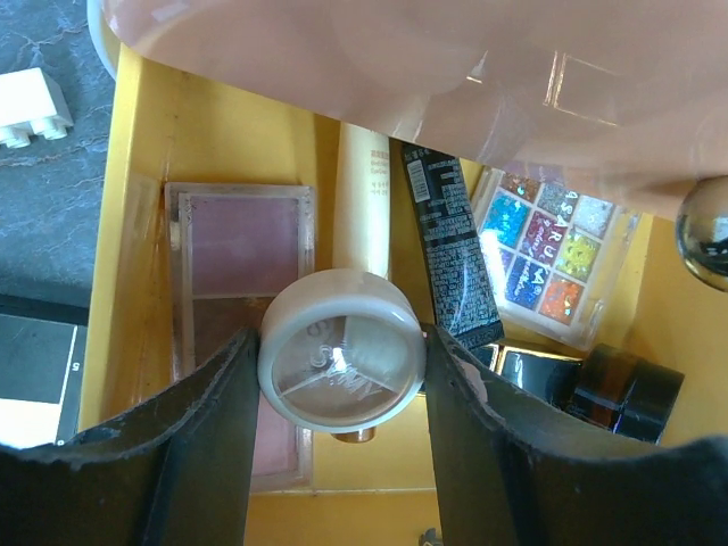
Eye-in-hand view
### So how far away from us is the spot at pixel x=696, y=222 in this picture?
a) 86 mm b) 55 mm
a) 86 mm

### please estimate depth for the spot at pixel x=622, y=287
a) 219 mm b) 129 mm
a) 219 mm

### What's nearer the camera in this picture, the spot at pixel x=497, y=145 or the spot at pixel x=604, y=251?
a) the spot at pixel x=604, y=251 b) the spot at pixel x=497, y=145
b) the spot at pixel x=497, y=145

